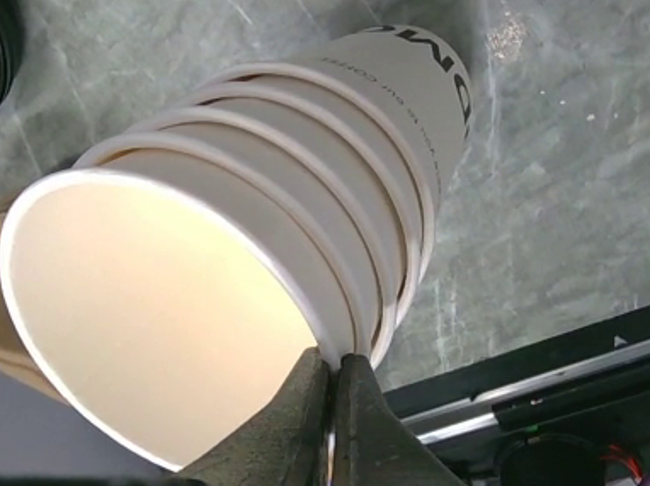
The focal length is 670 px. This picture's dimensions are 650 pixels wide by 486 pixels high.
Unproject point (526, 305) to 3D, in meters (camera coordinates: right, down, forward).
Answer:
(0.112, 0.035, 0.363)

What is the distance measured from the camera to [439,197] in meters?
0.197

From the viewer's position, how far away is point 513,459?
396mm

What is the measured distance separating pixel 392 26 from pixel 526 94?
6.8 centimetres

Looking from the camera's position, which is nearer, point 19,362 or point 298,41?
point 298,41

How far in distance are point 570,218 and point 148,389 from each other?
23.5 centimetres

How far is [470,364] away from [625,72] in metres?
0.186

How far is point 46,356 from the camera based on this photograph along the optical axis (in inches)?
6.56

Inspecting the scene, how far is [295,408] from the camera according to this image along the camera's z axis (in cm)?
10.4

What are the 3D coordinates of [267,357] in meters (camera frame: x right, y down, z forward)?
(-0.016, 0.032, 0.186)

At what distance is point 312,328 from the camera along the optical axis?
0.421 feet

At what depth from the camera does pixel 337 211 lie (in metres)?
0.147

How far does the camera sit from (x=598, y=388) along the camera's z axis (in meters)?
0.386

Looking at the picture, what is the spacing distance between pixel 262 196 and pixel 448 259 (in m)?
0.234

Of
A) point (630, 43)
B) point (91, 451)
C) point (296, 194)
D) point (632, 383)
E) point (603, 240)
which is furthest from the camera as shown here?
point (91, 451)

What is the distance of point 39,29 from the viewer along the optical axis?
32.1cm

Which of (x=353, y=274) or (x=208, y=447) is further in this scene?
(x=208, y=447)

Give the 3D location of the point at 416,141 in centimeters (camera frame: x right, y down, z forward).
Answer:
(2.5, -2.7, 18.2)

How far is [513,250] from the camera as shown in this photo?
34.6cm

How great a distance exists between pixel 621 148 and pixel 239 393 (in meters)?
0.223

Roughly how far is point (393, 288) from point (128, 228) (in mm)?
69

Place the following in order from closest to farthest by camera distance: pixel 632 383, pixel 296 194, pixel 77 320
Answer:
1. pixel 296 194
2. pixel 77 320
3. pixel 632 383
